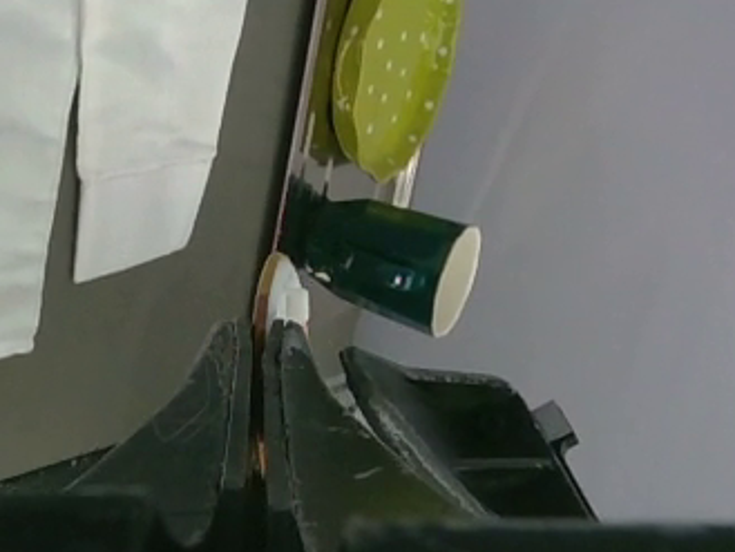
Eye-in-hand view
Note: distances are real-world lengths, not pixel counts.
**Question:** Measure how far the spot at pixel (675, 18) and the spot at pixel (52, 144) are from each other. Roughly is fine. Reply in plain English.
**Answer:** It's about 58 cm.

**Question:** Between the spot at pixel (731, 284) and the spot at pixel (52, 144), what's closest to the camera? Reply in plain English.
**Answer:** The spot at pixel (52, 144) is closer to the camera.

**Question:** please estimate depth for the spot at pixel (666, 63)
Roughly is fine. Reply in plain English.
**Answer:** I'd estimate 77 cm.

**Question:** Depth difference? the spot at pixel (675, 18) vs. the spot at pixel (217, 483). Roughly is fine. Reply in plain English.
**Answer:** 68 cm, approximately.

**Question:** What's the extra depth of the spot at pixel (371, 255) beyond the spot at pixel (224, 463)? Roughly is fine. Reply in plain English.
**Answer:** Close to 53 cm.

